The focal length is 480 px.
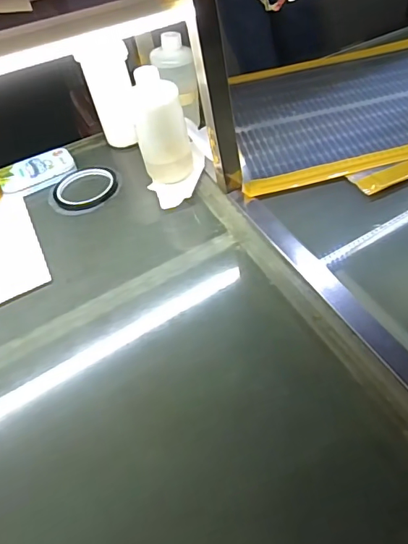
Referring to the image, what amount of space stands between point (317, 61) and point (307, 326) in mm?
734

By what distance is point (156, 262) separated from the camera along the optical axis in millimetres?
631

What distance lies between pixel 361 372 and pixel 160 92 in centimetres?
42.7

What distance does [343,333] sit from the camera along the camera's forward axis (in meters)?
0.51

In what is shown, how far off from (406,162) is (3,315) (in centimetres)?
56.4

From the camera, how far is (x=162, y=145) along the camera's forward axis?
66.5 cm

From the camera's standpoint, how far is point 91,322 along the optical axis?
1.891 feet

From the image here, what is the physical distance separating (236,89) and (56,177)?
41.3 cm

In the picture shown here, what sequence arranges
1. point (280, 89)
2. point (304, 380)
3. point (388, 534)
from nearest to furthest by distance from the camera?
point (388, 534) → point (304, 380) → point (280, 89)

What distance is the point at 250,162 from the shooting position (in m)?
0.73

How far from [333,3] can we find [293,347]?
1985 mm

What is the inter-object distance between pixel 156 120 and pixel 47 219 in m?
0.21

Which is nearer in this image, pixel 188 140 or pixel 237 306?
pixel 237 306

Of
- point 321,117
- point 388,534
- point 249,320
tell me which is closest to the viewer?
point 388,534

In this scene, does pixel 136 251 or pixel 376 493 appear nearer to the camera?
pixel 376 493

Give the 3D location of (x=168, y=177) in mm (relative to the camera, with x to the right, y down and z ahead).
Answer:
(-51, -144, 713)

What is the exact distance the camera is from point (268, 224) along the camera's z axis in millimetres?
643

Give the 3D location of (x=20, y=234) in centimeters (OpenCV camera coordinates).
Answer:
(-26.2, -6.0, 73.2)

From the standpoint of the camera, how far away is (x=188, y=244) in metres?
0.64

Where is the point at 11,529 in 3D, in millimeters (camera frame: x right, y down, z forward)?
(-155, 206, 462)

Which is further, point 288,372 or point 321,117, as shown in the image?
point 321,117

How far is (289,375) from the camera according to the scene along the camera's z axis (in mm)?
495

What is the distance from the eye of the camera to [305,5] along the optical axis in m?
1.95
